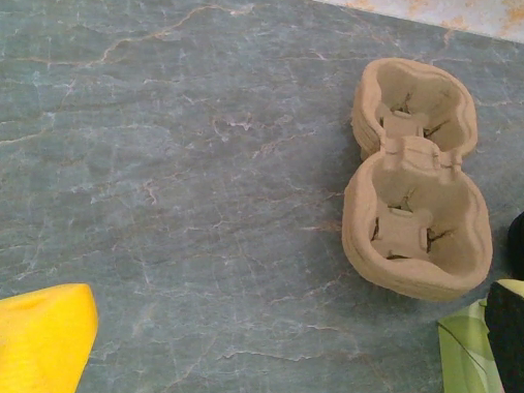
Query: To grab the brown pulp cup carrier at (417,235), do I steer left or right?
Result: right
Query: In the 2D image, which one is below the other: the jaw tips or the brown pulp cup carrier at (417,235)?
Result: the jaw tips
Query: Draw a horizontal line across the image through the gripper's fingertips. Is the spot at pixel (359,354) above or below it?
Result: below
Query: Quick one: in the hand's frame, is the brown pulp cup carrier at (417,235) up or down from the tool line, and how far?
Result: 0.133 meters down
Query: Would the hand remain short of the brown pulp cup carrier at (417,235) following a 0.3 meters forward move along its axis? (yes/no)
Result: no
